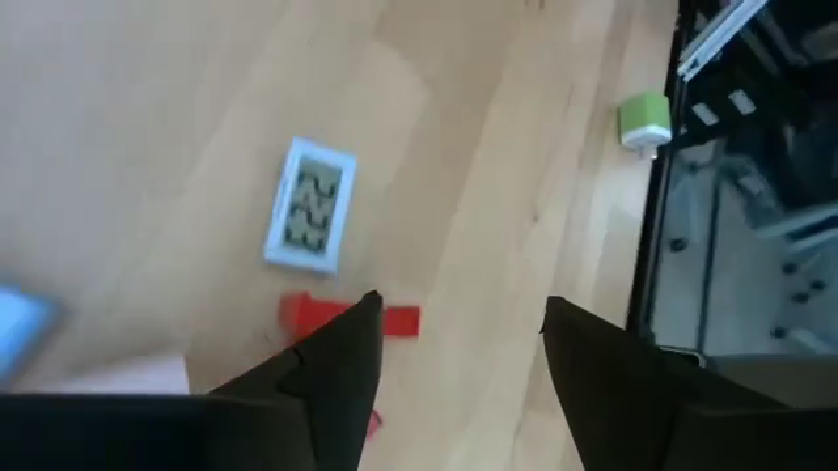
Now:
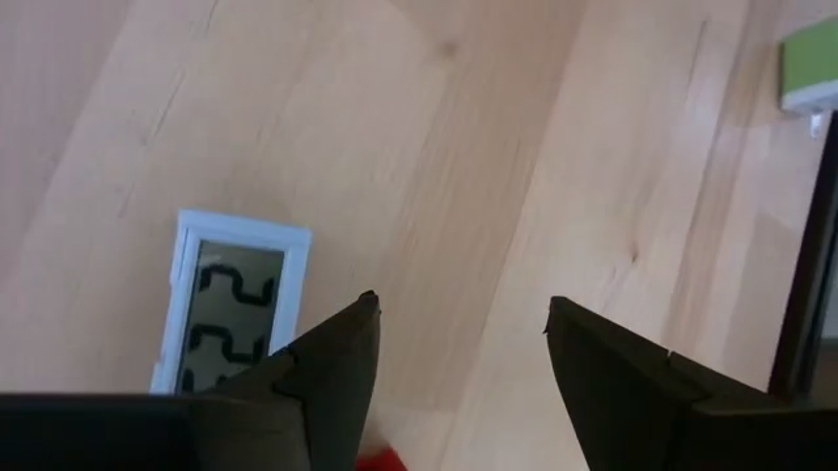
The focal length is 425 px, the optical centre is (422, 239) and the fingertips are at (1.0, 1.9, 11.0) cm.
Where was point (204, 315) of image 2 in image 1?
[298, 200]
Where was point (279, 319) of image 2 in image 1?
[337, 209]
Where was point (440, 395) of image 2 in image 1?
[419, 280]
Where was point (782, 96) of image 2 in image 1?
[620, 136]
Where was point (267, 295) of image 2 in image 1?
[332, 192]
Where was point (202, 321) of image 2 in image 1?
[296, 201]
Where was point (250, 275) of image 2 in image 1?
[324, 180]
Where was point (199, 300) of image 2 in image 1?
[297, 191]
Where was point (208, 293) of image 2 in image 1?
[302, 188]
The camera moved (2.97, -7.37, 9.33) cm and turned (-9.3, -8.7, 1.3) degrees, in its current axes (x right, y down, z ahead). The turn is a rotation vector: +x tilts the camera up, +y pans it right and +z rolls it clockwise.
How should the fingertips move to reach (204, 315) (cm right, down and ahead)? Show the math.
Same point in image 1: (298, 200)
Lens distortion: small
Corrected for the turn = (298, 200) rotated by (9.3, 8.7, -1.3) degrees = (362, 133)
Shift in y = 133 - 315 = -182 px
Pixels from centre = 133 - 239 = -106 px
Depth = (focal length × move down - pixels from centre × move ahead) / shift = (425 × (-7.37) - (-106) × 9.33) / (-182) = (-3132.25 - (-988.98)) / (-182) = -2143.27 / (-182) = 11.8 cm
Right of the camera = (x - centre x) × depth / focal length = (204 - 422) × 11.8 / 425 = -6.1 cm
Down from the camera = (y - centre y) × depth / focal length = (315 - 239) × 11.8 / 425 = 2.1 cm
From the fingertips = (right, down, depth) - fingertips = (-6.1, 2.1, 11.8) - (1.0, 1.9, 11.0) = (-7.1, 0.2, 0.8) cm
Between the fingers? no
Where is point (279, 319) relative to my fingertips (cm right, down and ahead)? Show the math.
Same point in image 1: (337, 209)
Lens distortion: small
Corrected for the turn = (337, 209) rotated by (9.3, 8.7, -1.3) degrees = (400, 141)
Shift in y = 141 - 319 = -178 px
Pixels from centre = 141 - 239 = -98 px
Depth = (focal length × move down - pixels from centre × move ahead) / shift = (425 × (-7.37) - (-98) × 9.33) / (-178) = (-3132.25 - (-914.34)) / (-178) = -2217.91 / (-178) = 12.5 cm
Right of the camera = (x - centre x) × depth / focal length = (279 - 422) × 12.5 / 425 = -4.2 cm
Down from the camera = (y - centre y) × depth / focal length = (319 - 239) × 12.5 / 425 = 2.4 cm
From the fingertips = (right, down, depth) - fingertips = (-4.2, 2.4, 12.5) - (1.0, 1.9, 11.0) = (-5.2, 0.5, 1.5) cm
Between the fingers? no
